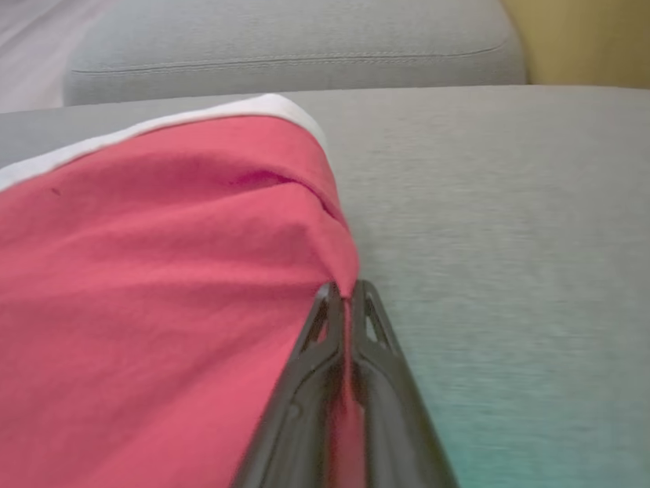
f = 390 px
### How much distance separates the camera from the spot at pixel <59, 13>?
166.7 cm

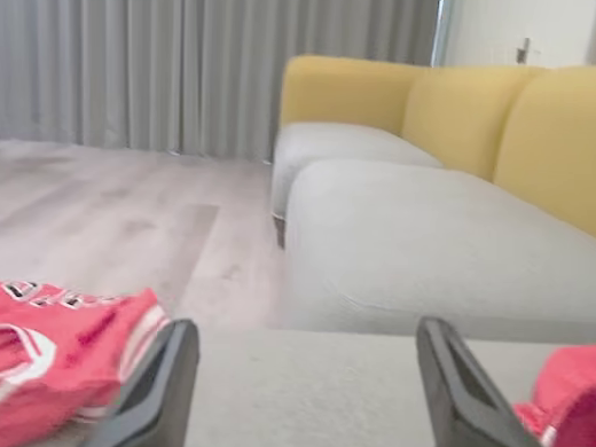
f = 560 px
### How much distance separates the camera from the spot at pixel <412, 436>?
32.1 cm

